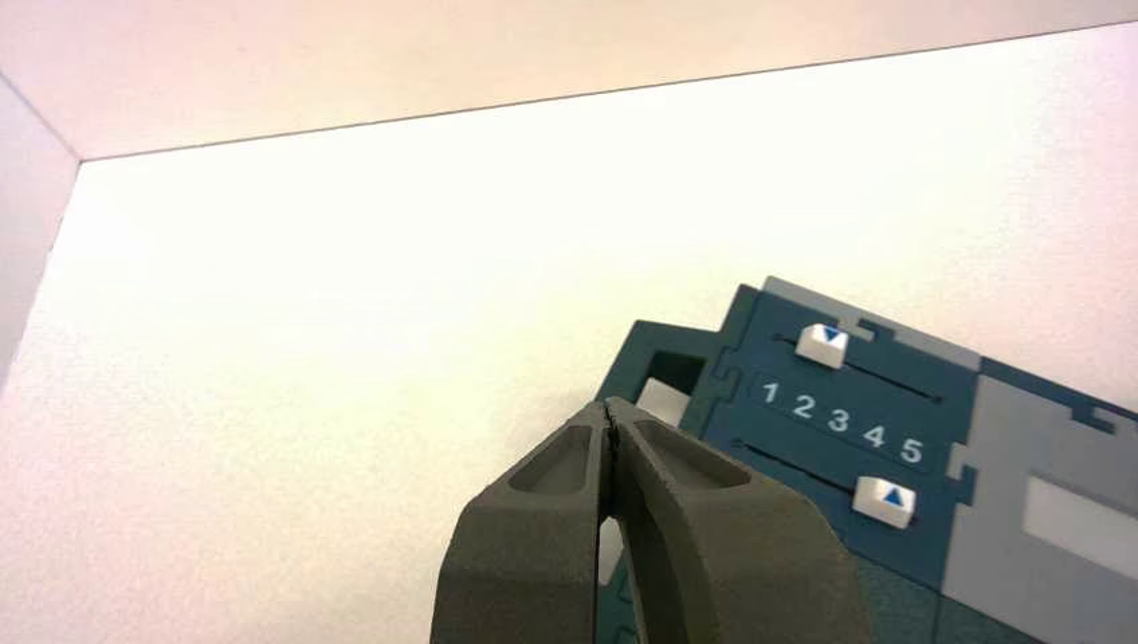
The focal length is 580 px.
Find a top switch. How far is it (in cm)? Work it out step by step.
Pixel: (823, 341)
Edges: (800, 335), (845, 352)
Apparent size = √((845 − 800)² + (352 − 335)²) = 48 px
Physical size ≈ 1.9 cm
Distance = focal length × physical size ÷ apparent size = 580 × 1.9 ÷ 48 = 23.0 cm
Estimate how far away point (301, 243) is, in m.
0.405
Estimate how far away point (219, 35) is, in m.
0.387
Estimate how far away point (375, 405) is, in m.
0.342
